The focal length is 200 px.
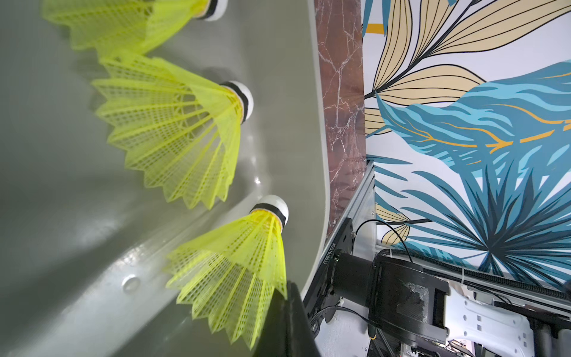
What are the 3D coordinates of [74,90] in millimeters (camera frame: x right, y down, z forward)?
(-88, -34, 84)

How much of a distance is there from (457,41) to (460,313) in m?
0.415

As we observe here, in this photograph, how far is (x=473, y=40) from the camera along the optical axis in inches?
13.68

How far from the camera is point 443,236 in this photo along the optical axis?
53.6 centimetres

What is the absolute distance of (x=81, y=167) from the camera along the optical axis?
3.45 inches

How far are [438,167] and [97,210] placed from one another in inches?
23.00

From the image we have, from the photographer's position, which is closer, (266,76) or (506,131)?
(266,76)

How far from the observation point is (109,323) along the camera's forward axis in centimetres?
10.1

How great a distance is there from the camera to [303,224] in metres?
0.166

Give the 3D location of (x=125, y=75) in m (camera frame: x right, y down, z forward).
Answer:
(-0.071, -0.042, 0.088)

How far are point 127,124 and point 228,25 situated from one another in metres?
0.092

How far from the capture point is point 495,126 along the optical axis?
1.246 ft

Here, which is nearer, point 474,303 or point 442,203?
point 474,303

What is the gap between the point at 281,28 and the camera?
12.7 centimetres

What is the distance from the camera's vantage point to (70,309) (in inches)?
3.51

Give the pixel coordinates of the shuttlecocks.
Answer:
(229, 278)

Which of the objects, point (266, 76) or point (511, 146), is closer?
point (266, 76)

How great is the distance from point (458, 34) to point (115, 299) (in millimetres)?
555
